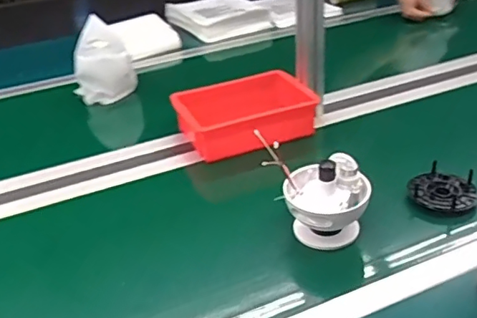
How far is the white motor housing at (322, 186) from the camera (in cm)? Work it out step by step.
Opposite edges: (255, 129), (352, 242)
Actual size ~ 21.5 cm
Size in pixels = sqrt((352 - 255)**2 + (242 - 129)**2) = 149 px
Focal length ~ 540 px
Depth = focal length * actual size / size in pixels = 540 * 21.5 / 149 = 77.9 cm
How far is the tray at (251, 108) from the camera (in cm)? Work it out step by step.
Opposite edges: (180, 130), (319, 98)
Actual size ~ 27.4 cm
Size in pixels = sqrt((319 - 180)**2 + (130 - 98)**2) = 143 px
Depth = focal length * actual size / size in pixels = 540 * 27.4 / 143 = 103.5 cm
